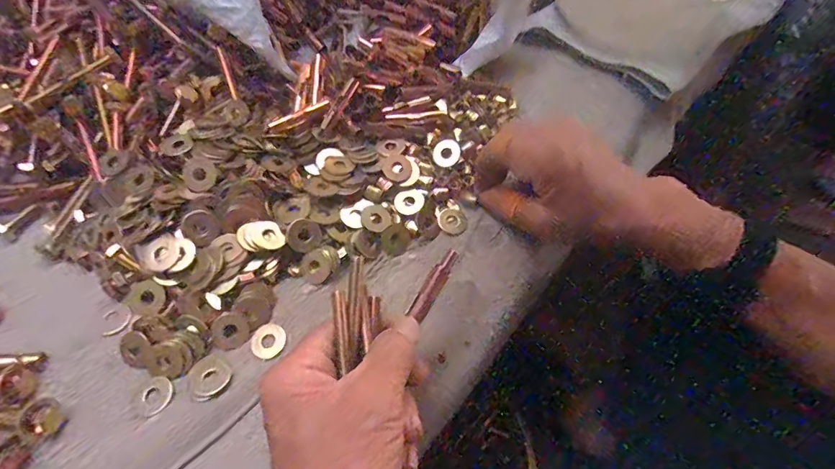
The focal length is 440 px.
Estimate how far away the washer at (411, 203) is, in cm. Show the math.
Edges: (393, 201), (425, 201)
Real span ≈ 2.2 cm
Apparent span = 425 - 393 = 32 px
Depth = focal length * real span / apparent span = 440 * 2.2 / 32 = 30.3 cm
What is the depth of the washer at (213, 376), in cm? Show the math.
Edges: (210, 355), (210, 399)
Real span ≈ 2.5 cm
Apparent span = 399 - 355 = 44 px
Depth = focal length * real span / apparent span = 440 * 2.5 / 44 = 25.0 cm
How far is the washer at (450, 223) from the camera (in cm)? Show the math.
Edges: (437, 222), (468, 222)
Real span ≈ 2.2 cm
Apparent span = 468 - 437 = 31 px
Depth = focal length * real span / apparent span = 440 * 2.2 / 31 = 31.2 cm
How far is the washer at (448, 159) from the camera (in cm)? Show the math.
Edges: (432, 153), (461, 153)
Real span ≈ 2.1 cm
Apparent span = 461 - 432 = 29 px
Depth = focal length * real span / apparent span = 440 * 2.1 / 29 = 31.9 cm
